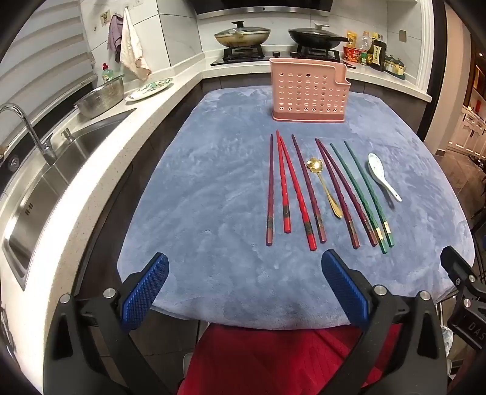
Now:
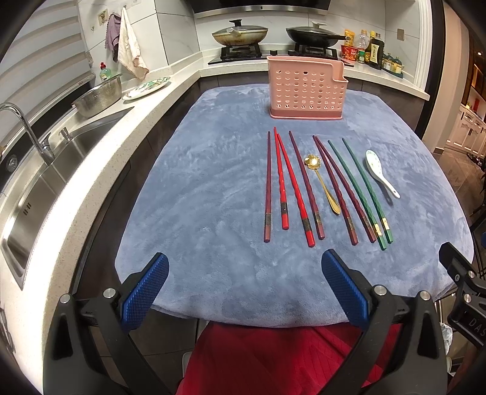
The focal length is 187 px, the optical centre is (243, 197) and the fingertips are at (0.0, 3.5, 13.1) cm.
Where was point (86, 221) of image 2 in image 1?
[88, 223]
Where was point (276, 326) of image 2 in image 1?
[277, 329]
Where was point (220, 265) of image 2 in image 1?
[222, 267]
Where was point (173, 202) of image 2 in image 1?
[176, 205]
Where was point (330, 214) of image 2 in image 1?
[332, 218]
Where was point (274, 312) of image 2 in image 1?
[275, 314]
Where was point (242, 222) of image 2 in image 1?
[244, 225]
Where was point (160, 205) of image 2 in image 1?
[163, 207]
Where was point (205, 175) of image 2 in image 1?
[207, 178]
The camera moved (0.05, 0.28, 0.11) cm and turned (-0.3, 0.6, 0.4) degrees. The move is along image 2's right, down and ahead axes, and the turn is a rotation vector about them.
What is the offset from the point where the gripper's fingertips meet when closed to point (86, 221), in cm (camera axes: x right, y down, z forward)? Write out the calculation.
Same point in image 1: (88, 223)
Lens distortion: too large to triangulate
Estimated depth ~ 21.8 cm
Right of the camera ~ -24.9 cm
Down from the camera ~ 3.9 cm
From the fingertips = (right, down, depth) - fingertips = (-24.9, 3.9, 21.8) - (0.0, 3.5, 13.1) = (-24.9, 0.4, 8.7) cm
Would closing now pinch that exact spot? no
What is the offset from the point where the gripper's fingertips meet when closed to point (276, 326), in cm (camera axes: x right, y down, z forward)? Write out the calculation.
Same point in image 1: (277, 329)
Lens distortion: too large to triangulate
Estimated depth ~ 17.3 cm
Right of the camera ~ 3.7 cm
Down from the camera ~ 14.7 cm
From the fingertips = (right, down, depth) - fingertips = (3.7, 14.7, 17.3) - (0.0, 3.5, 13.1) = (3.7, 11.2, 4.2) cm
Would closing now pinch that exact spot? no
